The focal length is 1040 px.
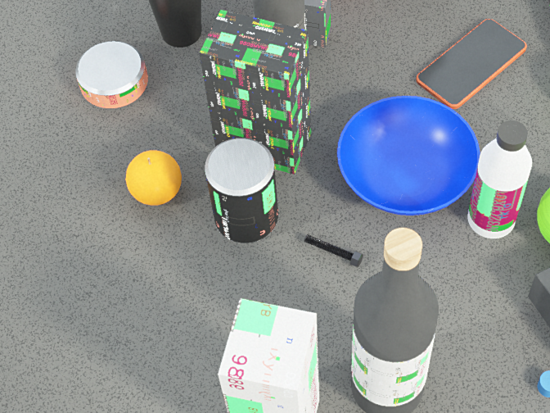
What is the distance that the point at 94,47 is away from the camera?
1304 millimetres

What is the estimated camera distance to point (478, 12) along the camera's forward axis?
135.0cm

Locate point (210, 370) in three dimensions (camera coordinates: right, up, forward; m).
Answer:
(-0.068, -0.174, 1.109)

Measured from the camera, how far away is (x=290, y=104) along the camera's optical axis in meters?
1.119

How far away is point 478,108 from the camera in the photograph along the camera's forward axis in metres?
1.270

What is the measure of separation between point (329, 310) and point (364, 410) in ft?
0.395

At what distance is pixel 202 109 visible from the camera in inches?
50.78

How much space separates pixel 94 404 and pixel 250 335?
0.900 ft

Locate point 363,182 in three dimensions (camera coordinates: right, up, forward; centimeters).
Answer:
(10.3, 2.8, 120.9)

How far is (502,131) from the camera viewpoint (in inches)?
41.22

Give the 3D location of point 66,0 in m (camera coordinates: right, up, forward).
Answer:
(-0.277, 0.274, 1.395)

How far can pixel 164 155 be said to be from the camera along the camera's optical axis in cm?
119.3

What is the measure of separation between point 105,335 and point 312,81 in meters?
0.410

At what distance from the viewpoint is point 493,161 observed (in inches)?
42.13

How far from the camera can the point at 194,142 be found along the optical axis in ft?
4.149

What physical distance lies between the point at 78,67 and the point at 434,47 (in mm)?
446

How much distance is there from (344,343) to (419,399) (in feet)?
0.338

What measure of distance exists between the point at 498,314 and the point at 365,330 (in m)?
0.263
